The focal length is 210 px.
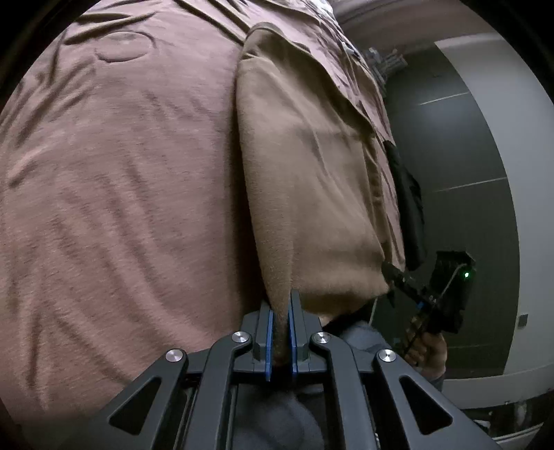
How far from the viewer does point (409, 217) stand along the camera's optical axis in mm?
464

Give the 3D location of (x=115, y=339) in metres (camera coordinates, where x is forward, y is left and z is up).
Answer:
(0.078, 0.086, -0.053)

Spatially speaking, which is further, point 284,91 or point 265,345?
point 284,91

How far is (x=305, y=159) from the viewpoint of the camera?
0.563 feet

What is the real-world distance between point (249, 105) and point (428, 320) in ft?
1.035

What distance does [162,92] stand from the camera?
0.110 m

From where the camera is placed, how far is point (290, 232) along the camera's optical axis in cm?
13.8

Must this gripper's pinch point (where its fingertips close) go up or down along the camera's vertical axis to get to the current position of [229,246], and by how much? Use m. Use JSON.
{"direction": "up", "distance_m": 0.029}

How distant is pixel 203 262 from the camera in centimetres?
12.6

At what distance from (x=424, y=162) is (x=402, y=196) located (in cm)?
113.1

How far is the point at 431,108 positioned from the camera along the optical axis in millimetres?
1057

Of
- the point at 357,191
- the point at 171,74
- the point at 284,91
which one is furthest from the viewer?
the point at 357,191

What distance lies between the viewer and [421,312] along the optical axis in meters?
0.246

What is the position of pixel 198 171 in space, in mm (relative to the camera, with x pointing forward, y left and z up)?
(130, 53, 44)

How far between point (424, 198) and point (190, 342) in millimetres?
1606

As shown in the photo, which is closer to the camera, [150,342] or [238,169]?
[150,342]

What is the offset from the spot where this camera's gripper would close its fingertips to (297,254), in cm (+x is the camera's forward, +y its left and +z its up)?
(2.0, -1.4, 2.4)

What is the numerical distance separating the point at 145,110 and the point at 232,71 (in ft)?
0.334

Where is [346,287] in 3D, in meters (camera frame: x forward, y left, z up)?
(0.190, -0.064, -0.046)

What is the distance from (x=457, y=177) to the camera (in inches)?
40.80

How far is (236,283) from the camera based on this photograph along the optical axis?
5.49 inches

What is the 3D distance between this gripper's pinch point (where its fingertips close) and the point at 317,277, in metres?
0.047

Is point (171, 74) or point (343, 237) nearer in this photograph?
point (171, 74)

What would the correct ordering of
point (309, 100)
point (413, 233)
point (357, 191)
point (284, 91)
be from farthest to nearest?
point (413, 233) → point (357, 191) → point (309, 100) → point (284, 91)

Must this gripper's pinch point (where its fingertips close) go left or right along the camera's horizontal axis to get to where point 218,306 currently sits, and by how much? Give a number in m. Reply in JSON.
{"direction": "left", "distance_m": 0.038}

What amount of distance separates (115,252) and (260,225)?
0.084 metres

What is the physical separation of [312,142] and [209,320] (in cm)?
17.5
